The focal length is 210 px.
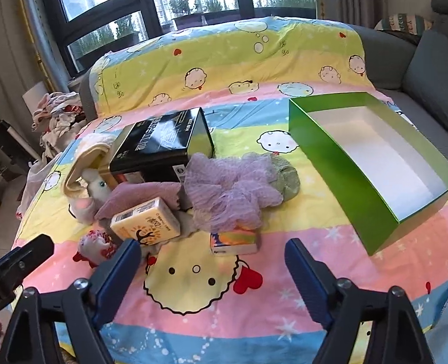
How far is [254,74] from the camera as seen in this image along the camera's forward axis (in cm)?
57.0

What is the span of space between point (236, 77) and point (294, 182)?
1.458ft

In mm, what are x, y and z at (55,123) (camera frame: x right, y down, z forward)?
(-643, -230, 578)

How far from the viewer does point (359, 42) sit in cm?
48.2

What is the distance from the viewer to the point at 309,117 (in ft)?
0.904

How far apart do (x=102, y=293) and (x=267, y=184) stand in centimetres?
19.2

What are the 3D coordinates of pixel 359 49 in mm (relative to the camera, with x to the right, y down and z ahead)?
(475, -456, 492)

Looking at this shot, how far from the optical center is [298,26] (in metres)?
0.502

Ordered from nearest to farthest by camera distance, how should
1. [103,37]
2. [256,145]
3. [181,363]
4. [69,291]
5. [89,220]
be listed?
[69,291]
[181,363]
[89,220]
[256,145]
[103,37]

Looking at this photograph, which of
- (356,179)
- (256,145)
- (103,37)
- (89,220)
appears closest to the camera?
(356,179)

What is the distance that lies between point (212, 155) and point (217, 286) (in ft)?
0.726

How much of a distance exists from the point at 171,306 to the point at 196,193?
13.1 cm

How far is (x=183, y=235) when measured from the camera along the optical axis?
254mm

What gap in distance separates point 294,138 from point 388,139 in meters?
0.205

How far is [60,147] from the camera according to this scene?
0.628 meters

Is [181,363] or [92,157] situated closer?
[181,363]

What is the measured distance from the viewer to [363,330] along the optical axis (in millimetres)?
136

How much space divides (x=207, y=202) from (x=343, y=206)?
6.99 inches

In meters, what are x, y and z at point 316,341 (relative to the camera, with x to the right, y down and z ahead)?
(0.092, 0.153, 0.142)

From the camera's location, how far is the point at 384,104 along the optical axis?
0.293m

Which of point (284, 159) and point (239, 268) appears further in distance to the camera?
point (284, 159)

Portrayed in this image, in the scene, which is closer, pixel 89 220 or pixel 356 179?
pixel 356 179

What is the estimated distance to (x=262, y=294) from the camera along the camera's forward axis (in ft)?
0.627
